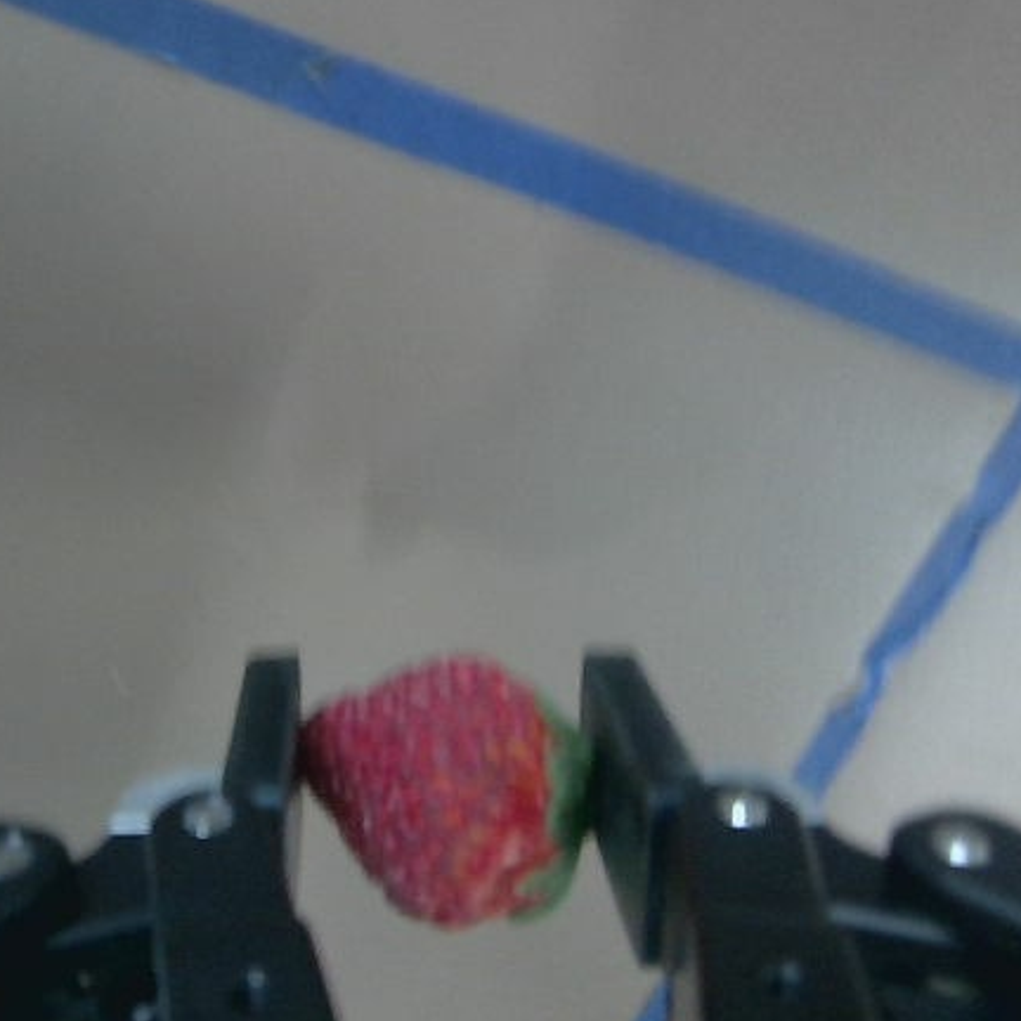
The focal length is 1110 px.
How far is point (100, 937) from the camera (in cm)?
10.1
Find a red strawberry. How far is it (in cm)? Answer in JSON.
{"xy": [447, 771], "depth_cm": 13.4}
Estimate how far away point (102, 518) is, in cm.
15.8
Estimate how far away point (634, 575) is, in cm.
16.6
